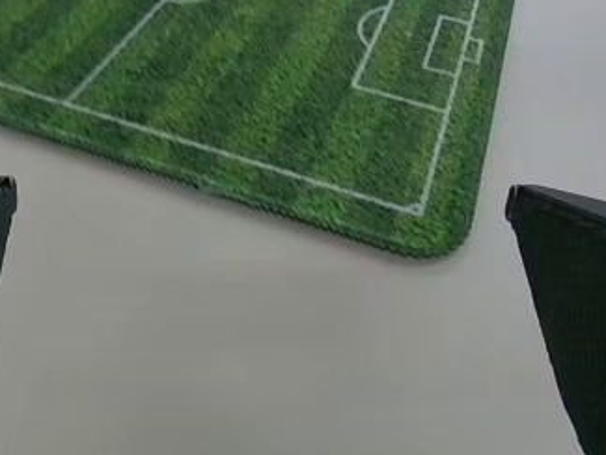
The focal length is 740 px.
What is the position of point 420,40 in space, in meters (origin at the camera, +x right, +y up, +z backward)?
(0.038, 0.062, -0.247)

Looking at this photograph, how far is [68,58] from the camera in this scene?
0.219m

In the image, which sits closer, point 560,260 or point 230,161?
point 560,260

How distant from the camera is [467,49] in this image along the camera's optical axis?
0.246 m

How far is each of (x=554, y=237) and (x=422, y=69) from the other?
0.152 meters

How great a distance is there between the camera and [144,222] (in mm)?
180

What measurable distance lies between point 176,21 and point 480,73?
99mm

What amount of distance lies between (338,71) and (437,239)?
0.071m

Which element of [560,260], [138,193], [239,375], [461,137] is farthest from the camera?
[461,137]

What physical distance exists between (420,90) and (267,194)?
68 mm

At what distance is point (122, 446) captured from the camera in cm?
14.0

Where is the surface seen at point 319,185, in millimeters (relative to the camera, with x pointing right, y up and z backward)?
(4, 11, -192)

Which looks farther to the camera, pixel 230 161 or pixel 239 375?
pixel 230 161

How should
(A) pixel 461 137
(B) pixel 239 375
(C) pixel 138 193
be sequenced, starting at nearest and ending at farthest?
(B) pixel 239 375 < (C) pixel 138 193 < (A) pixel 461 137

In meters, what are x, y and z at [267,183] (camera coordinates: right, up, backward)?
(-0.009, 0.012, -0.191)

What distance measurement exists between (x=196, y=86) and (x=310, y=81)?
1.37 inches

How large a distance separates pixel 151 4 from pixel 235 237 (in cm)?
10.9

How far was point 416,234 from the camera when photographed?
18.4 cm

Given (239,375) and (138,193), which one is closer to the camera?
(239,375)

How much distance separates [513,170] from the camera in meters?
0.208

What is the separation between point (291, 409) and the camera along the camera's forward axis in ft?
0.491

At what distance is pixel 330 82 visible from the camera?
0.736 feet

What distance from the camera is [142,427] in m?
0.143
